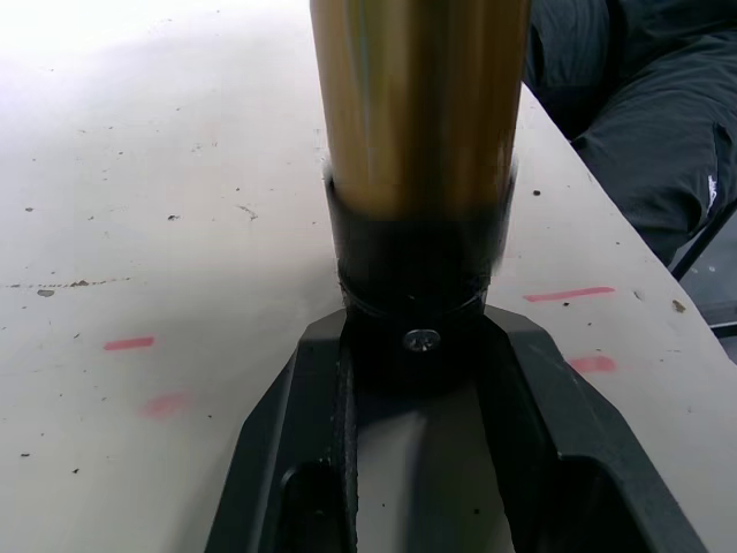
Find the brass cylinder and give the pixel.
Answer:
(420, 92)

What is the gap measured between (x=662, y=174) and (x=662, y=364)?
1.396ft

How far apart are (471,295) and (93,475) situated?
3.06 inches

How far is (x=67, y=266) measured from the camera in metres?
0.12

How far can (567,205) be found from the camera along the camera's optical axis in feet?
0.45

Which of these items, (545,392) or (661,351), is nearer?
(545,392)

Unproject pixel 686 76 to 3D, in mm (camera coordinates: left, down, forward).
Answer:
(-366, -225, 502)

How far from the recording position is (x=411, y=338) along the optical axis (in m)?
0.08

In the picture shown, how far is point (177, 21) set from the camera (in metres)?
0.23

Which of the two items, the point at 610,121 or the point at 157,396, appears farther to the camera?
the point at 610,121

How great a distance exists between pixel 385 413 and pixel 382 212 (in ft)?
0.15

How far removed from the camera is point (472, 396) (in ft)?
0.30

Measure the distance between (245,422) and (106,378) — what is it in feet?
0.17

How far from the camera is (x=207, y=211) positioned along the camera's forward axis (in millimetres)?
135

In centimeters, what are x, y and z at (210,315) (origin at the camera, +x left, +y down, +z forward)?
(3.7, 0.9, 10.8)

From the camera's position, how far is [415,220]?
0.06 meters

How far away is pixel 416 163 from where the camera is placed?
5.8 centimetres

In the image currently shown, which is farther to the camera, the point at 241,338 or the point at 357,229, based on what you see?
the point at 241,338
